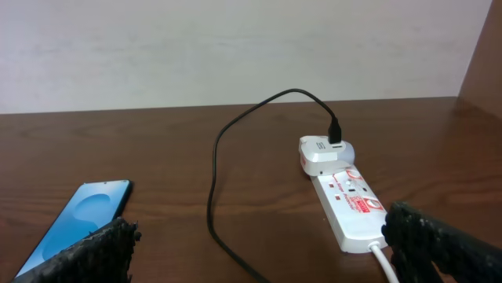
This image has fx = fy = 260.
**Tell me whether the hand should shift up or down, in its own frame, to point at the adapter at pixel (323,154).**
down

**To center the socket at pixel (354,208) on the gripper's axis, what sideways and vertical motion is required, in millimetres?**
right 120, down 121

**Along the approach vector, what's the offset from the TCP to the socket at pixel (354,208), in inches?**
6.4

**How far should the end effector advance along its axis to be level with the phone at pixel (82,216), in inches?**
6.8

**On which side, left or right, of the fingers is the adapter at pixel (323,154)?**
right

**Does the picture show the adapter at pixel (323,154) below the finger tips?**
no

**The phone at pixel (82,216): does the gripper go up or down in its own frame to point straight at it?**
down

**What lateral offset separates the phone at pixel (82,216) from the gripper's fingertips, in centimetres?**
left 20.7

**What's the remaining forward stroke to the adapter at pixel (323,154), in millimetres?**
231

